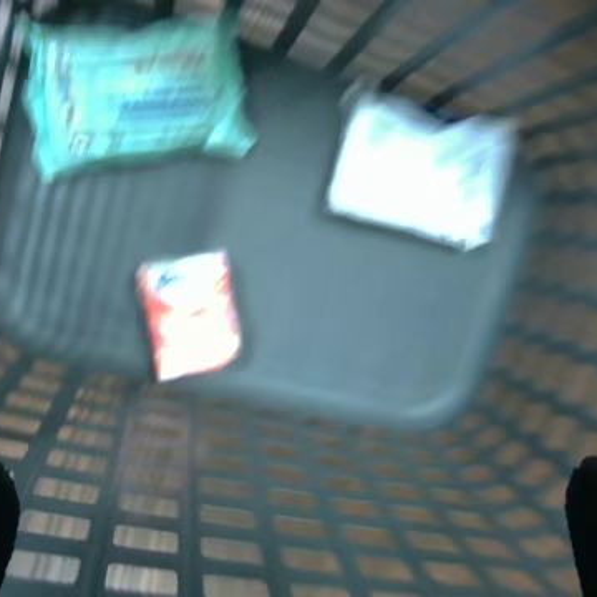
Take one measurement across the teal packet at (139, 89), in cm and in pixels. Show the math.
True size ≈ 12.5 cm
Edge pixels: (24, 103), (243, 78)
Size in the image = sqrt((243 - 24)^2 + (103 - 78)^2) = 220 px
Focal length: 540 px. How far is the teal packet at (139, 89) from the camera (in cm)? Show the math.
Distance = focal length * true size / size in the image = 540 * 12.5 / 220 = 30.7 cm
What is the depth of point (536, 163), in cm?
37.6
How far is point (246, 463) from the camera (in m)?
0.291
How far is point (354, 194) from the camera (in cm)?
34.5
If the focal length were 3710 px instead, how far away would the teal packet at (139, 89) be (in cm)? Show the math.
Distance = focal length * true size / size in the image = 3710 * 12.5 / 220 = 210.8 cm
